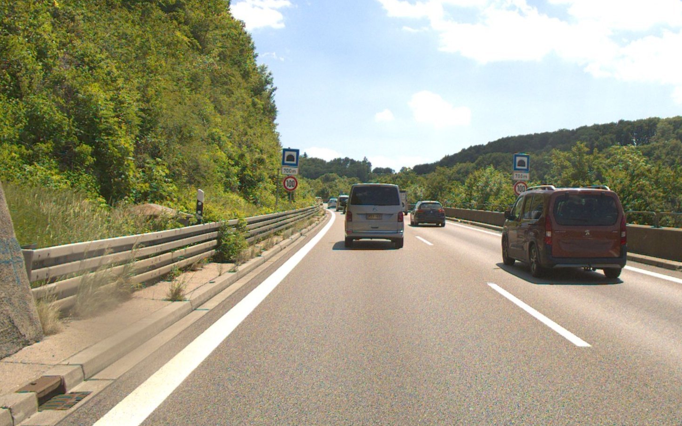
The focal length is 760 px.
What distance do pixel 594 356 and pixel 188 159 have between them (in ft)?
63.6

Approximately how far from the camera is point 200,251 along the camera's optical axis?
1483 centimetres

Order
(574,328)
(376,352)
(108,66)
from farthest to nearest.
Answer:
(108,66) → (574,328) → (376,352)

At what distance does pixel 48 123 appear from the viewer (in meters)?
16.1

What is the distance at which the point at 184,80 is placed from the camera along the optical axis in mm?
35585

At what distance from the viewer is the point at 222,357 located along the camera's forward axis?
724 cm

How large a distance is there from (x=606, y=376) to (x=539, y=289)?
6.68 m

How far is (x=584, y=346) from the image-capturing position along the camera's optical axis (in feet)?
25.6

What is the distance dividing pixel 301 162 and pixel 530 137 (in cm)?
1177

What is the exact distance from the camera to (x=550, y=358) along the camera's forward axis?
23.7 feet

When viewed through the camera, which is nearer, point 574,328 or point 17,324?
point 17,324

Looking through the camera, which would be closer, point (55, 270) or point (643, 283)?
point (55, 270)

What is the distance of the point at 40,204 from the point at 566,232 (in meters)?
9.12

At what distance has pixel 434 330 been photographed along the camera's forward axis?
8.80m

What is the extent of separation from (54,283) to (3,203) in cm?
118

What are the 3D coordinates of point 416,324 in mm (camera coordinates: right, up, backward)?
(925, -1300, -9272)

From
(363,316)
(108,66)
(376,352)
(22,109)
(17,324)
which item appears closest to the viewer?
(17,324)

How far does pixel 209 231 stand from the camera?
1563 centimetres

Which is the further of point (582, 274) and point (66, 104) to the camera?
point (66, 104)

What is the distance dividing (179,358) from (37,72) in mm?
11265

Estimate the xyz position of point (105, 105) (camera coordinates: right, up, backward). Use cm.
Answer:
(-549, 239, -1805)

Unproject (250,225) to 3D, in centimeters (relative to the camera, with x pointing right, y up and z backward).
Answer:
(-243, -33, -2074)

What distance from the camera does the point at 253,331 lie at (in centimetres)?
886
